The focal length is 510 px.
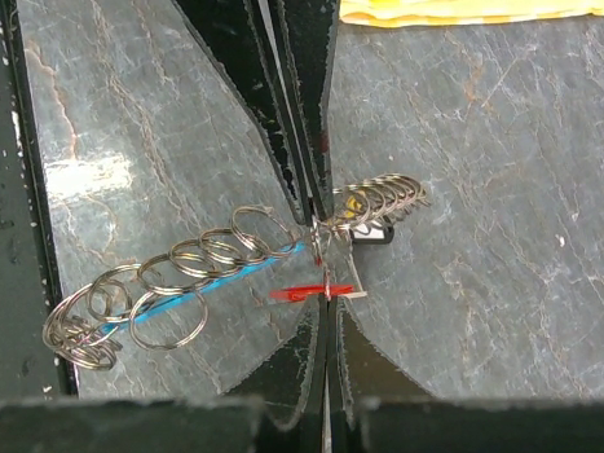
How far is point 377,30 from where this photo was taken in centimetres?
36.8

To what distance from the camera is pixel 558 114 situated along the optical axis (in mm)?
402

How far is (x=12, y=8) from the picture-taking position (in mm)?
305

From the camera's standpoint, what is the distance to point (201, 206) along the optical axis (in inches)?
12.38

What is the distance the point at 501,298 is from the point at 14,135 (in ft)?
1.08

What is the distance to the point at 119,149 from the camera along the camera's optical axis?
1.009ft

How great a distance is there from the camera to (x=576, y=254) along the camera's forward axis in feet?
1.26

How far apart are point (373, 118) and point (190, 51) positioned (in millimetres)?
129

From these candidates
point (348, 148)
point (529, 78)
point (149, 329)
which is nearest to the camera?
point (149, 329)

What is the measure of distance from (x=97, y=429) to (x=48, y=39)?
329 millimetres

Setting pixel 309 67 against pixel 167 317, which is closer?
pixel 309 67

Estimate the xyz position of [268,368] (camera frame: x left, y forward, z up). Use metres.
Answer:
(0.006, 0.093, -0.026)

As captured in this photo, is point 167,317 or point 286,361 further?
point 167,317

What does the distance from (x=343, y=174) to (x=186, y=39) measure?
5.20 inches

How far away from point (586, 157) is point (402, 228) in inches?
7.23

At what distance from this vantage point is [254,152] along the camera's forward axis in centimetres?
32.9

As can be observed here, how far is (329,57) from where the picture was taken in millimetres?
120

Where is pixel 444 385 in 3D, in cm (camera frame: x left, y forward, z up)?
(-9.7, 33.7, -10.8)

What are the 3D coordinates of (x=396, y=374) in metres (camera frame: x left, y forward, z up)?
(-0.017, 0.088, -0.026)

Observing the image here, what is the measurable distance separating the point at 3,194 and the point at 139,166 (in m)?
0.07

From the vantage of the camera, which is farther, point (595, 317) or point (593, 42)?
point (593, 42)

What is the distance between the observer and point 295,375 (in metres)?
0.09

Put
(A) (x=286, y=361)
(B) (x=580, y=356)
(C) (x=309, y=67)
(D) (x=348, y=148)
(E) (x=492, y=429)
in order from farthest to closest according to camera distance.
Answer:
(B) (x=580, y=356) > (D) (x=348, y=148) > (C) (x=309, y=67) > (A) (x=286, y=361) > (E) (x=492, y=429)
